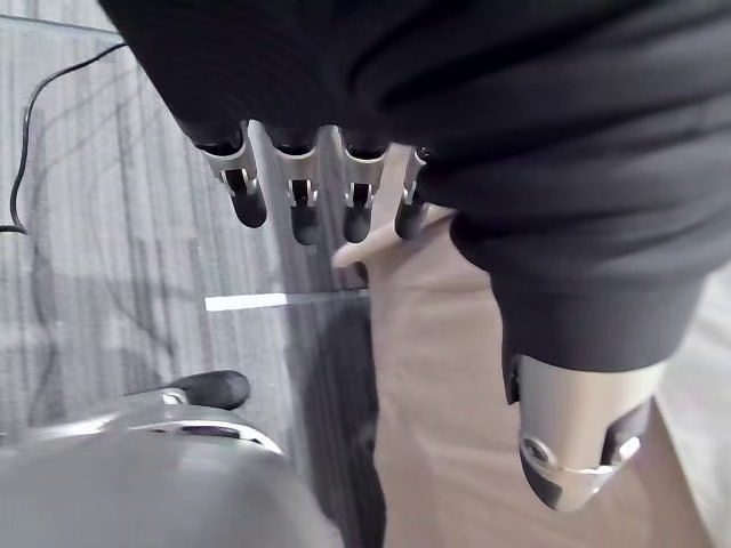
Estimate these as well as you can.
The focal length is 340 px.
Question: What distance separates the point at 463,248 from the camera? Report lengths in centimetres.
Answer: 7.7 cm

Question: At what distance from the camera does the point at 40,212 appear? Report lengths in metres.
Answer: 0.535 m

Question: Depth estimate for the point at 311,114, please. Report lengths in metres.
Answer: 0.076 m

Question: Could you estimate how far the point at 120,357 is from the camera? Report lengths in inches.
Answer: 21.1 in

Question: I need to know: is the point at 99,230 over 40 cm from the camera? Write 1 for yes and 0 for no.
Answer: 1

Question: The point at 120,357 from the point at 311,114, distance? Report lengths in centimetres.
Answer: 61.6 cm

